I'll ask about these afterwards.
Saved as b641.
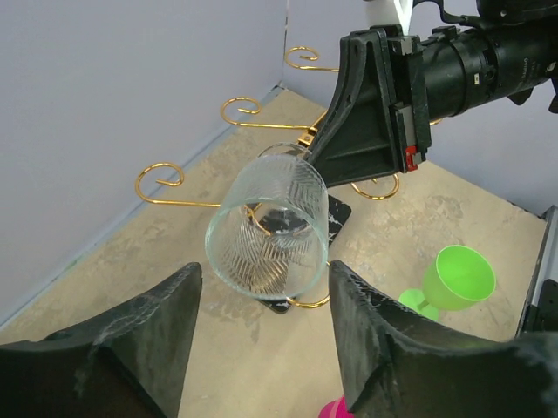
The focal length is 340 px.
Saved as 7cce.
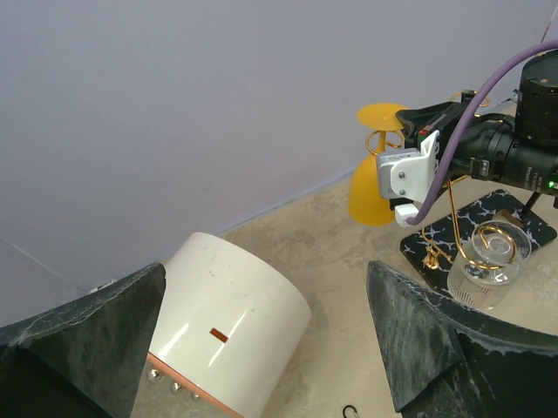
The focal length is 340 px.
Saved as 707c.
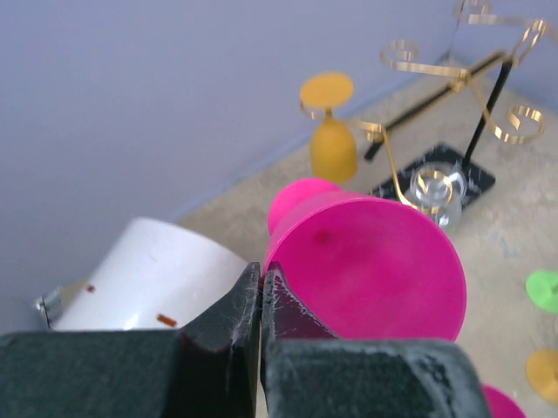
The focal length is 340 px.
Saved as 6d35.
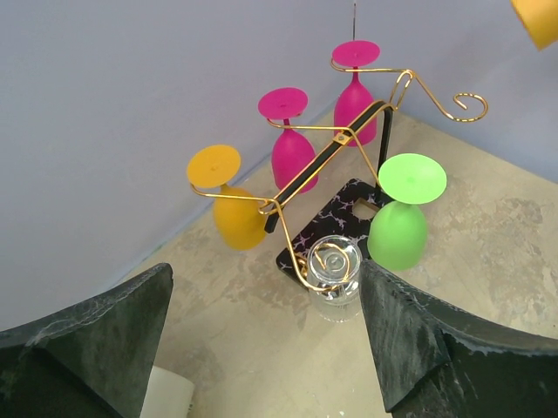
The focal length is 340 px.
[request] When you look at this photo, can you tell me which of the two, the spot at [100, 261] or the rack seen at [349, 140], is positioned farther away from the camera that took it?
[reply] spot at [100, 261]
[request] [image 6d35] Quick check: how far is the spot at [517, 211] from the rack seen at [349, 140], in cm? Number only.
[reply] 44.7
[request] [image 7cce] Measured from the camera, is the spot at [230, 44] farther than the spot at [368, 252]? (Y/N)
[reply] N
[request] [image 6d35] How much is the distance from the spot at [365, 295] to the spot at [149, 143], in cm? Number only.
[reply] 56.6
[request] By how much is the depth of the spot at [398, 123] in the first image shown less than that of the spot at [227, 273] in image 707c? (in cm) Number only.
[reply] 18.5
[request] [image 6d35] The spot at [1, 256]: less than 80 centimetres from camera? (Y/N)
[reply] Y
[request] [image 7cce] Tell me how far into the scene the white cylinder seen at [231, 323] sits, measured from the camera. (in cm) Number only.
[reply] 40.6
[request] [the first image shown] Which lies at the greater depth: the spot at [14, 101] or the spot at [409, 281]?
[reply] spot at [409, 281]
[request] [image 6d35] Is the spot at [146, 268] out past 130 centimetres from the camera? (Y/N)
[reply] N
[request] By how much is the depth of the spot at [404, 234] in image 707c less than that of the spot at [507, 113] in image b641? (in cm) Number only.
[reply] 51.2
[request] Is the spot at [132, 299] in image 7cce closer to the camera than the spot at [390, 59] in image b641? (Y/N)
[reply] Y
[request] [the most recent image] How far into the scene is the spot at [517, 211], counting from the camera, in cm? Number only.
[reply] 66.8
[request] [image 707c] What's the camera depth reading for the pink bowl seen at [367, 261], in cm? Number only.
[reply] 18.6
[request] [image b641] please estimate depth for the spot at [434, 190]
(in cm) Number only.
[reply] 76.4
